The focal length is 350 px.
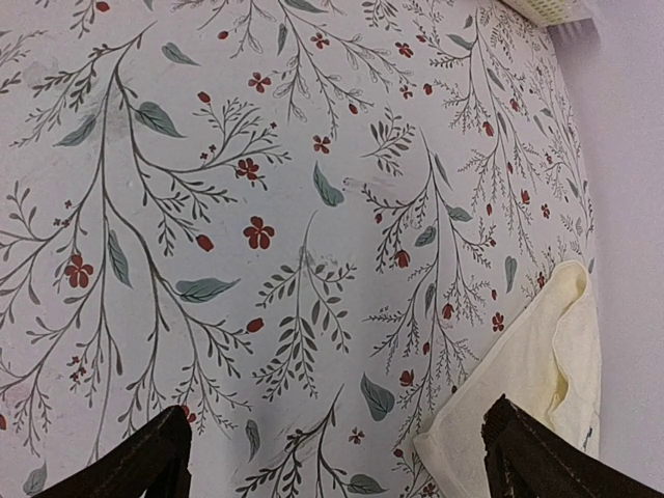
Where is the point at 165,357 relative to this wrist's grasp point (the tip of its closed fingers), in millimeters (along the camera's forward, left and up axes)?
(60, 83, -2)

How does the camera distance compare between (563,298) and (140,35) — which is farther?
(563,298)

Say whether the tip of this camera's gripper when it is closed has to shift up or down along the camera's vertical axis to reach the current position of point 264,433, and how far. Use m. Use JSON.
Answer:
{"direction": "down", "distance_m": 0.047}

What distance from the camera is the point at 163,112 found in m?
0.167

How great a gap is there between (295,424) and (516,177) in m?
0.281

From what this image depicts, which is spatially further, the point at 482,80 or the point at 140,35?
the point at 482,80

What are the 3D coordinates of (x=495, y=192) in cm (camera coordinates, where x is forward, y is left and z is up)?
(28.0, -13.9, 4.6)

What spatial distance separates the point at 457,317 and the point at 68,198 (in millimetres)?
252

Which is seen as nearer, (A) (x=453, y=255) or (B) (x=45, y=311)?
(B) (x=45, y=311)

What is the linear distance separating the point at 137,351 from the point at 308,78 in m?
0.188

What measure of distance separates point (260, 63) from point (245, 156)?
65 mm

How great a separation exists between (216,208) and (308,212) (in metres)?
0.052

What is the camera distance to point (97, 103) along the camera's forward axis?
15.0cm

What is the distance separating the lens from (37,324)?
4.93 inches

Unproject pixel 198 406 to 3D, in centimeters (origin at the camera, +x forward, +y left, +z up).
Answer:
(15.6, 6.8, -8.0)

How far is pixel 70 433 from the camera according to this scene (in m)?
0.123

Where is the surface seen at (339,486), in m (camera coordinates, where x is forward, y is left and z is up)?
(0.182, -0.004, -0.146)

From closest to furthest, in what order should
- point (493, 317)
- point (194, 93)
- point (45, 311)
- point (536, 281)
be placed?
point (45, 311) < point (194, 93) < point (493, 317) < point (536, 281)

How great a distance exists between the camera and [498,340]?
0.254 metres

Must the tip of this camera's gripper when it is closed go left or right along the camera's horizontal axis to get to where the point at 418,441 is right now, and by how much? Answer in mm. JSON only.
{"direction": "right", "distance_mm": 55}

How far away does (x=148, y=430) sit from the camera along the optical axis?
74 millimetres

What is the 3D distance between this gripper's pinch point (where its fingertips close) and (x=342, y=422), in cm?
10.9

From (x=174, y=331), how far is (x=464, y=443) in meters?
0.218

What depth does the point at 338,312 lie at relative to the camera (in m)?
0.198

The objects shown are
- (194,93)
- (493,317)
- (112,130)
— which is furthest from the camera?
(493,317)

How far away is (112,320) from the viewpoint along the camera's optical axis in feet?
0.472

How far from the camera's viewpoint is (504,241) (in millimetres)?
276
